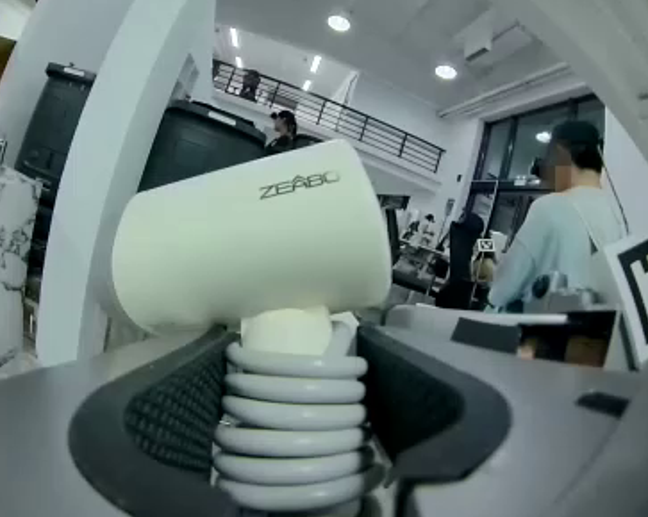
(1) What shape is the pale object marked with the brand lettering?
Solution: Cylinder
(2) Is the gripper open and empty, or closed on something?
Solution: Closed
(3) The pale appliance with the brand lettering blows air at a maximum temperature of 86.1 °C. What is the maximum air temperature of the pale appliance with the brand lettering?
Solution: 86.1 °C
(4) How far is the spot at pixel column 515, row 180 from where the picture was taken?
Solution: Close to 5042 millimeters.
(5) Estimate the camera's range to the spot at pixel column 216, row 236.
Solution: Roughly 85 millimeters.
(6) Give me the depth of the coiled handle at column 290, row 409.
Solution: Somewhere near 81 millimeters.
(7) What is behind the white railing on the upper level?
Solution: The railing is black, not white.
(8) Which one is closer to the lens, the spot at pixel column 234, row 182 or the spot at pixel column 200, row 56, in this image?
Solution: Looks like the spot at pixel column 234, row 182.
